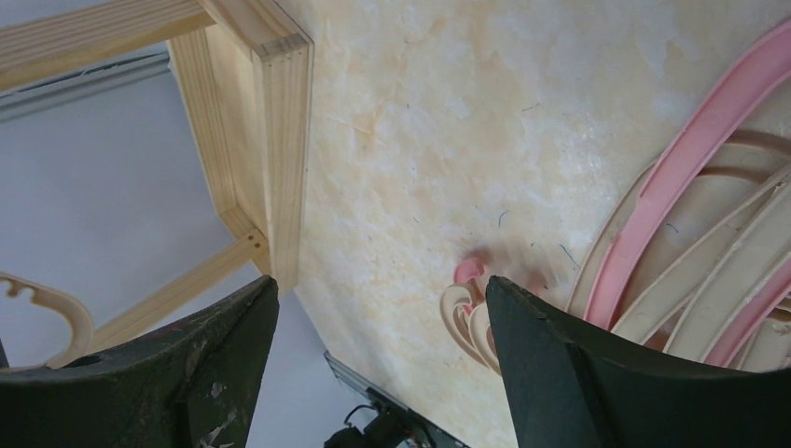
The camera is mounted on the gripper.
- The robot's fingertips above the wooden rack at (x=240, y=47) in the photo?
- no
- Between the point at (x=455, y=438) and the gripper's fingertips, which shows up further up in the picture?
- the gripper's fingertips
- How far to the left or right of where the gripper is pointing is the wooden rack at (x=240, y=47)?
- left by 12.9 centimetres
